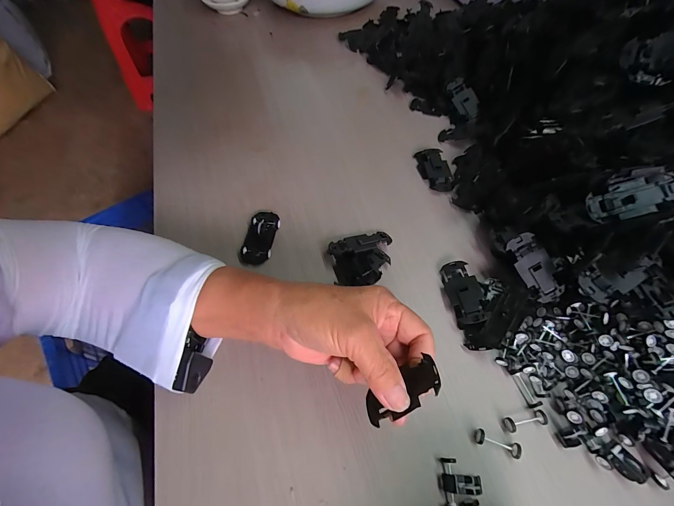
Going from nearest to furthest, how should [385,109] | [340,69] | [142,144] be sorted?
[385,109]
[340,69]
[142,144]

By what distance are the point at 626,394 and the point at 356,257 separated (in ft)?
0.768

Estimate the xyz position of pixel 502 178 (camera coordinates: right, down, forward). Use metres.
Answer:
(0.178, -0.080, 0.334)

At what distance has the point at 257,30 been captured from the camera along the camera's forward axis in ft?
1.899

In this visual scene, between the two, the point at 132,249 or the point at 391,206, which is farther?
the point at 391,206

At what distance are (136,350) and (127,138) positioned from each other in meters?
1.649

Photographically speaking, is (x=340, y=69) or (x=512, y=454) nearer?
(x=512, y=454)

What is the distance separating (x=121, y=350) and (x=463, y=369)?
284 mm

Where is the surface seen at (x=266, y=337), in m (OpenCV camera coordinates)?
(-0.052, 0.063, 0.229)

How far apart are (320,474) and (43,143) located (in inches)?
81.77

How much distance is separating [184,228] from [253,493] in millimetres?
262

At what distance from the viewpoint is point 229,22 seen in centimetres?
58.0

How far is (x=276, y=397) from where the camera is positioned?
0.851ft

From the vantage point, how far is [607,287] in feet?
0.800

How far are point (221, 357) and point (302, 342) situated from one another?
0.105 metres

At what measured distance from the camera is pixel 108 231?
10.81 inches

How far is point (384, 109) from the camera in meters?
0.469

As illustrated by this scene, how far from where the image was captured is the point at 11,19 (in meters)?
1.565

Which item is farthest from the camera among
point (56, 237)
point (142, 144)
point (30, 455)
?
point (142, 144)

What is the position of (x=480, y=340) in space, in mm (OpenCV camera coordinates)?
(124, 76, 268)

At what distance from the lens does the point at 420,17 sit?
1.597 ft

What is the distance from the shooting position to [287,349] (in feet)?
0.736

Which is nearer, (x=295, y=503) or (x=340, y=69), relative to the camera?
(x=295, y=503)
